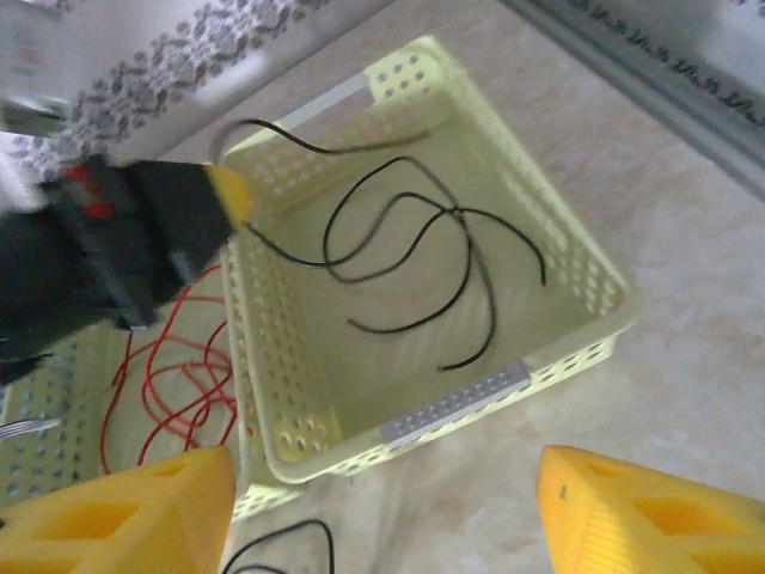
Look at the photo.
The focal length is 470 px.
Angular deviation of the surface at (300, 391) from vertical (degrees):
3
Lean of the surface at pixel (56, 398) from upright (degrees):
3
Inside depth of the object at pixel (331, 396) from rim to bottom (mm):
80
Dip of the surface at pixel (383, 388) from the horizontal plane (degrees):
1
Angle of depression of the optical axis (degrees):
54
